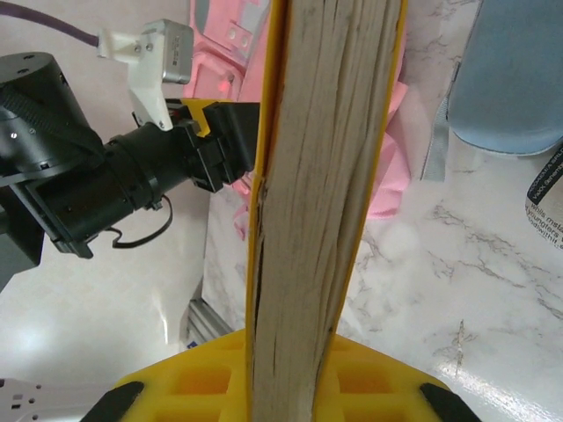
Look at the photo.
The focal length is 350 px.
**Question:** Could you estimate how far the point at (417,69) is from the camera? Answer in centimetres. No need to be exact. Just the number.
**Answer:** 31

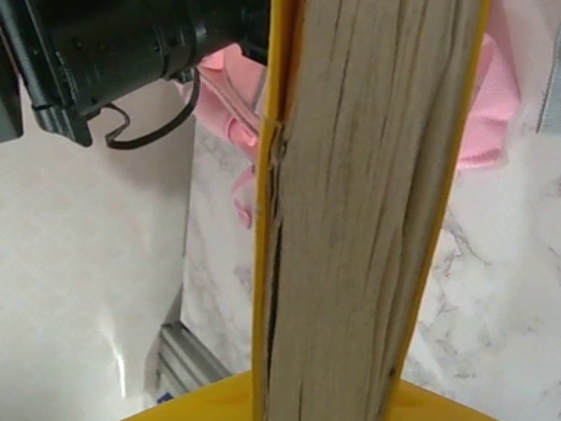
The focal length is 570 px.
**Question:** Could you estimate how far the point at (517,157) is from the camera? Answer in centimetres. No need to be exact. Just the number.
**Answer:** 30

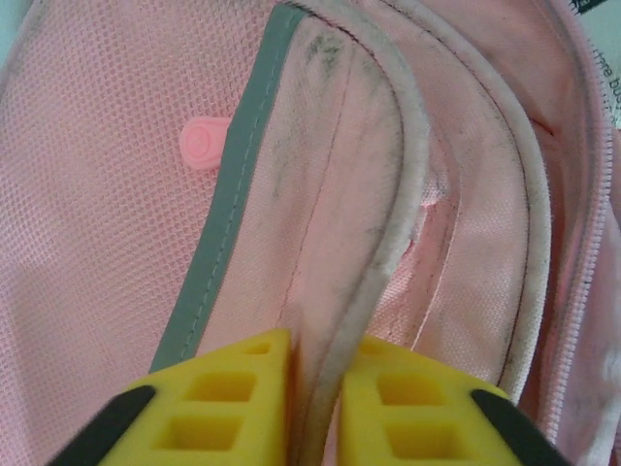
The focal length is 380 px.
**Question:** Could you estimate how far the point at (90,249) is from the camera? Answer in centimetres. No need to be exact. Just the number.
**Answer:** 13

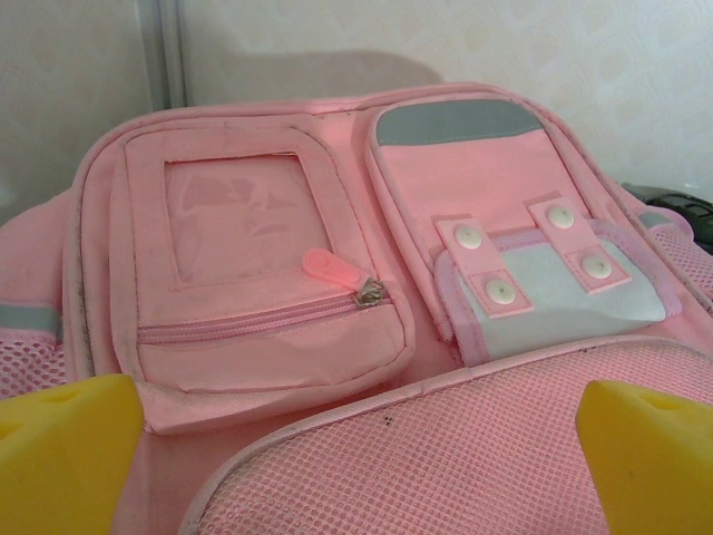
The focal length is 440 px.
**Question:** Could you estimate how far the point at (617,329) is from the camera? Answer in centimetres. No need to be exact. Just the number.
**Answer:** 20

